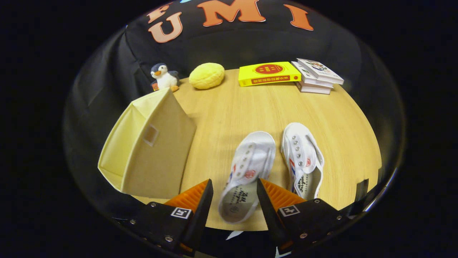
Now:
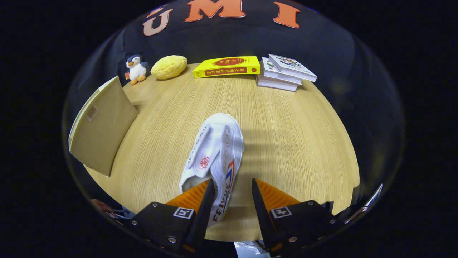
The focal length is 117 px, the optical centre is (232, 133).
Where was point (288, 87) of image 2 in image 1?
[324, 91]
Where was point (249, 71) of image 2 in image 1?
[291, 78]
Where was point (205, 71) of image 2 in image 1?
[252, 80]
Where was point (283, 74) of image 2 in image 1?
[320, 80]
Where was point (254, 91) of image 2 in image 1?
[301, 97]
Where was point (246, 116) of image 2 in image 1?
[306, 122]
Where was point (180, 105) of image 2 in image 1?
[245, 116]
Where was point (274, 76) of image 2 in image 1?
[312, 82]
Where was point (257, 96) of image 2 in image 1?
[305, 102]
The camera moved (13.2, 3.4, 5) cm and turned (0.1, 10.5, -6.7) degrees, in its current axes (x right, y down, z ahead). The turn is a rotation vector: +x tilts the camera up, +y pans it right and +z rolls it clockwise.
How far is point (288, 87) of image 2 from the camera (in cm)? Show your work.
In image 1: (324, 91)
Lens distortion: too large to triangulate
Depth by eye: about 37.8 cm
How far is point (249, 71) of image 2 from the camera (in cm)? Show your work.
In image 1: (291, 78)
Lens distortion: too large to triangulate
Depth by eye: about 37.3 cm
